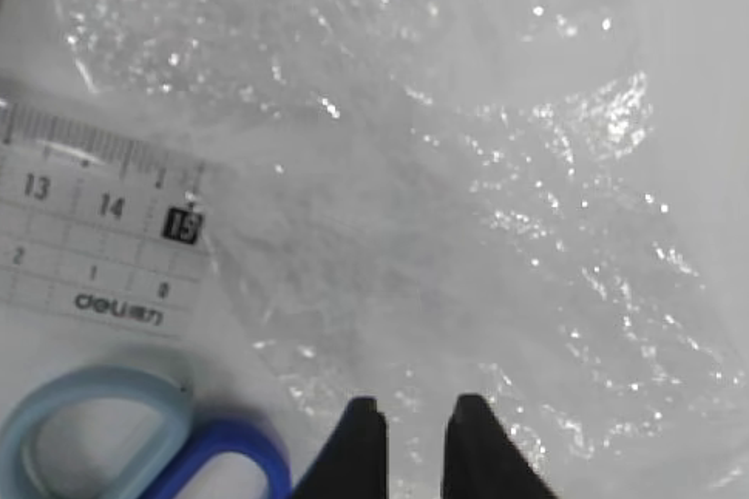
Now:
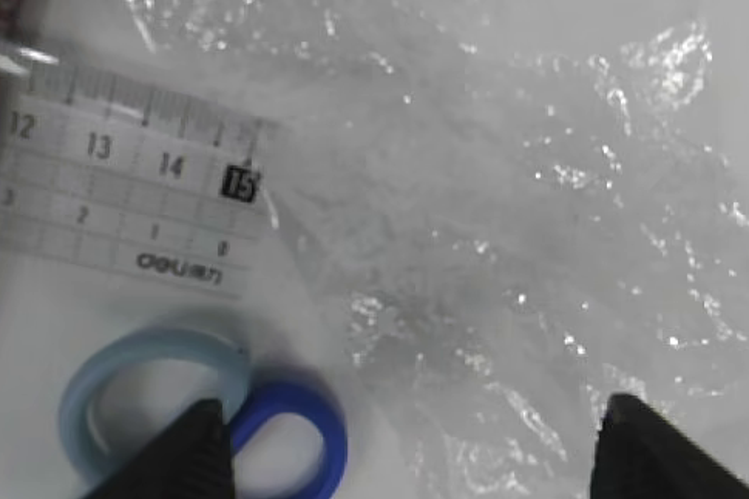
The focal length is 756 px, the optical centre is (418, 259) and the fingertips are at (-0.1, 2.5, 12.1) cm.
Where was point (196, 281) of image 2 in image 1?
[136, 322]
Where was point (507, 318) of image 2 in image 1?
[446, 361]
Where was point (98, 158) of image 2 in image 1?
[35, 198]
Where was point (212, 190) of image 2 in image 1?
[153, 232]
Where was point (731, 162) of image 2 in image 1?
[670, 210]
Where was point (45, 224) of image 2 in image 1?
out of view
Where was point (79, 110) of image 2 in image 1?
[17, 151]
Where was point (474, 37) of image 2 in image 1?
[422, 85]
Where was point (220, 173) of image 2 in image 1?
[161, 215]
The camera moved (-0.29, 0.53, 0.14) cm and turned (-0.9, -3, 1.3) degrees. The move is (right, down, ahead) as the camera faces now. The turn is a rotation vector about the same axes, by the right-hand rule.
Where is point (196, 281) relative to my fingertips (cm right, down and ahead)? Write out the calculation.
Match in image 1: (136, 322)
Lens distortion: small
With the camera's turn undone = (136, 322) rotated by (0.9, 3, -1.3) degrees = (182, 315)
Shift in y = 315 - 281 = 34 px
Pixels from centre = 315 - 259 = 56 px
Depth = (focal length · move down - pixels from centre · move ahead) / shift = (756 · 0.53 - 56 · 0.14) / 34 = (400.68 - 7.84) / 34 = 392.84 / 34 = 11.6 cm
Right of the camera = (x - centre x) · depth / focal length = (196 - 418) · 11.6 / 756 = -3.4 cm
Down from the camera = (y - centre y) · depth / focal length = (281 - 259) · 11.6 / 756 = 0.3 cm
Offset = (right, down, depth) - fingertips = (-3.4, 0.3, 11.6) - (-0.1, 2.5, 12.1) = (-3.3, -2.2, -0.5) cm
Would closing now pinch that exact spot? no
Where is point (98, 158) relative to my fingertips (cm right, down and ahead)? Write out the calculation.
Match in image 1: (35, 198)
Lens distortion: small
With the camera's turn undone = (35, 198) rotated by (0.9, 3, -1.3) degrees = (82, 196)
Shift in y = 196 - 158 = 38 px
Pixels from centre = 196 - 259 = -63 px
Depth = (focal length · move down - pixels from centre · move ahead) / shift = (756 · 0.53 - (-63) · 0.14) / 38 = (400.68 - (-8.82)) / 38 = 409.5 / 38 = 10.8 cm
Right of the camera = (x - centre x) · depth / focal length = (98 - 418) · 10.8 / 756 = -4.6 cm
Down from the camera = (y - centre y) · depth / focal length = (158 - 259) · 10.8 / 756 = -1.4 cm
Offset = (right, down, depth) - fingertips = (-4.6, -1.4, 10.8) - (-0.1, 2.5, 12.1) = (-4.5, -3.9, -1.3) cm
Would closing now pinch that exact spot? no
